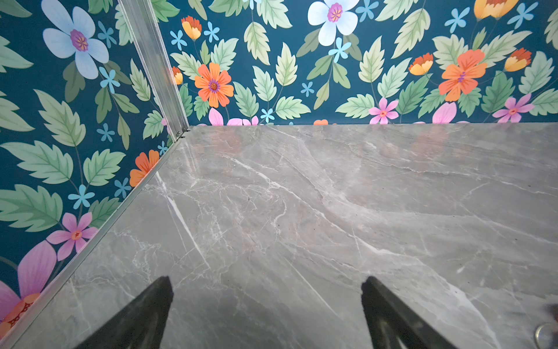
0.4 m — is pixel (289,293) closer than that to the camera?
yes
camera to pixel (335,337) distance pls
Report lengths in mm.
153 mm
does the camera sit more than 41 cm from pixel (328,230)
no
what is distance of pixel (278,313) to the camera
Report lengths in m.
0.167 m
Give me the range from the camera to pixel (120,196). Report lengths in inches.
14.0 in
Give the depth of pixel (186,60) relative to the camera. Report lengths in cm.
41.4 cm
